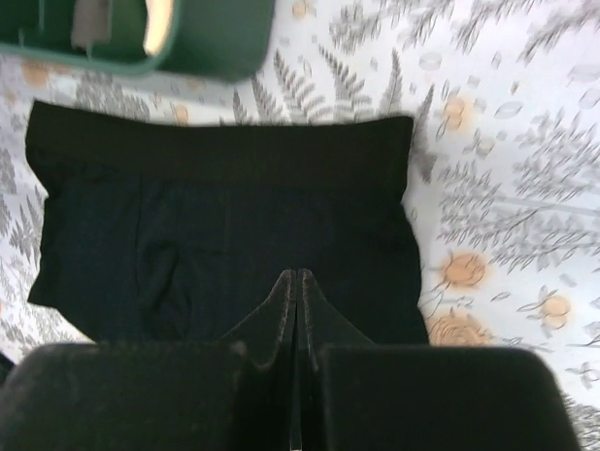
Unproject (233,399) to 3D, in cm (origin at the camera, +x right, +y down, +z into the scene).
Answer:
(-0.6, 1.6, 3.5)

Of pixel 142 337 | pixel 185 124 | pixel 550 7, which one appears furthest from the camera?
pixel 142 337

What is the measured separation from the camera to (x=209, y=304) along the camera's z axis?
0.928ft

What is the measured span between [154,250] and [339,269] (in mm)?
146

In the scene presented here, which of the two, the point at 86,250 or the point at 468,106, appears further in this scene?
the point at 86,250

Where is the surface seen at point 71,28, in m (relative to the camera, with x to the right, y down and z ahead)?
(-0.136, -0.117, 0.227)

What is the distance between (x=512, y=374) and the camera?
0.032 metres

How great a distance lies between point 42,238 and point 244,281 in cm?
22.9

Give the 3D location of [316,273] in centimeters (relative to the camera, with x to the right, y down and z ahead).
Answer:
(1.0, 3.0, 23.6)

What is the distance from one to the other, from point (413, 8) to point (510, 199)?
0.108 metres

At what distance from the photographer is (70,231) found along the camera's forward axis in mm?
340

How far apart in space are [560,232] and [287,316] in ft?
0.497

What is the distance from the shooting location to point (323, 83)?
0.220 meters

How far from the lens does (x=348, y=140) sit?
213 millimetres

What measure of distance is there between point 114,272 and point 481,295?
0.926 ft

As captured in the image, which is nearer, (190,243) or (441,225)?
(441,225)

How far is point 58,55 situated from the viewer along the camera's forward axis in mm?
200

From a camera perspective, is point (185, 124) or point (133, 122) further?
point (133, 122)

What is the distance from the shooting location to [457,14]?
0.604ft

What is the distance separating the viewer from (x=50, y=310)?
39.0cm

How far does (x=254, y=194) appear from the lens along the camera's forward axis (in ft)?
0.820

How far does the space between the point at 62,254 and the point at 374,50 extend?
32.1cm

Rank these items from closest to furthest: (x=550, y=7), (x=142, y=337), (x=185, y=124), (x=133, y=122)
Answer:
(x=550, y=7), (x=185, y=124), (x=133, y=122), (x=142, y=337)
